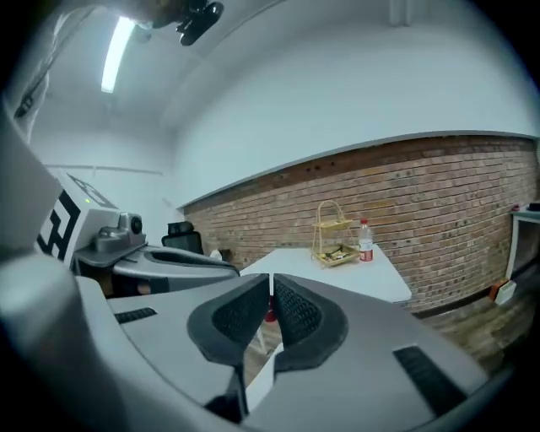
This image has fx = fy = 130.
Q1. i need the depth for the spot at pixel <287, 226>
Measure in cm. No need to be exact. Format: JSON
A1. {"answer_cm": 111}

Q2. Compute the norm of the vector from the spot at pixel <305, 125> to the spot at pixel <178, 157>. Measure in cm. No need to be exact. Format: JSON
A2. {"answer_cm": 236}

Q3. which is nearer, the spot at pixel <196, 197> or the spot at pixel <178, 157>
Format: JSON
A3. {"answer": "spot at pixel <196, 197>"}

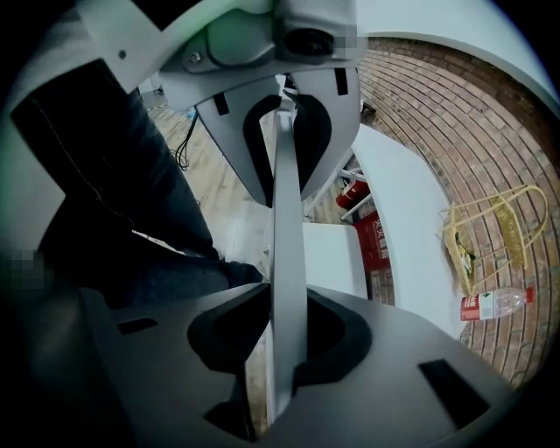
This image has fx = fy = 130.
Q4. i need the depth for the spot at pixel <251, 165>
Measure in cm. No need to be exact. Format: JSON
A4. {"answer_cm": 9}

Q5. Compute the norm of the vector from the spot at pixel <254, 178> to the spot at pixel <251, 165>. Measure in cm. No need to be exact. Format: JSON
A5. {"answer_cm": 1}

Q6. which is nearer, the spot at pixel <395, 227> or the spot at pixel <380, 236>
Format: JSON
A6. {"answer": "spot at pixel <395, 227>"}

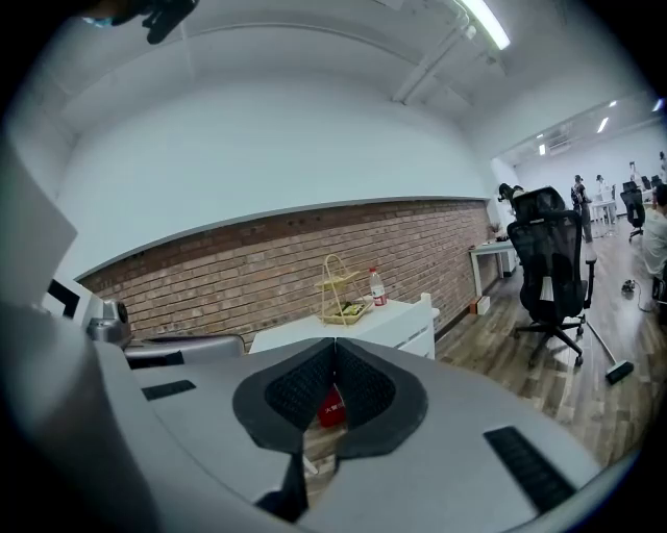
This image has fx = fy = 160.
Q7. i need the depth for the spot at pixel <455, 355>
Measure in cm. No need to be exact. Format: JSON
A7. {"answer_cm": 108}

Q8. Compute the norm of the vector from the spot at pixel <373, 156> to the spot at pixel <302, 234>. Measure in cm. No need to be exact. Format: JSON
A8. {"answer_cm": 86}

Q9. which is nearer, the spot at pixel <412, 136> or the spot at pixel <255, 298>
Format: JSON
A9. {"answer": "spot at pixel <255, 298>"}

